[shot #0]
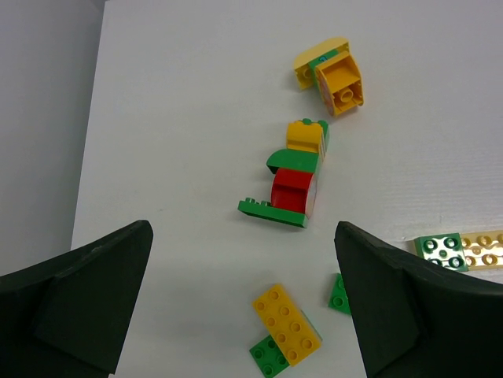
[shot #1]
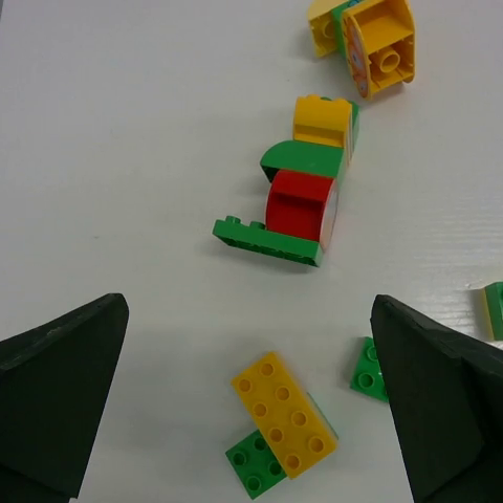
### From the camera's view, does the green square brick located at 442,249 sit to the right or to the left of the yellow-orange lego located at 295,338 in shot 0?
right

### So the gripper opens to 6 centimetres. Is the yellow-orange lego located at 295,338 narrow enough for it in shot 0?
Yes.

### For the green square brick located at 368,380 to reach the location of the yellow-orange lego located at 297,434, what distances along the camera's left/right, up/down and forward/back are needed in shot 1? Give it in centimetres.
left by 4.1, down by 2.8, back by 0.9

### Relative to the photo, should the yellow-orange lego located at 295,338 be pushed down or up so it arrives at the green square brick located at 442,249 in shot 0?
up

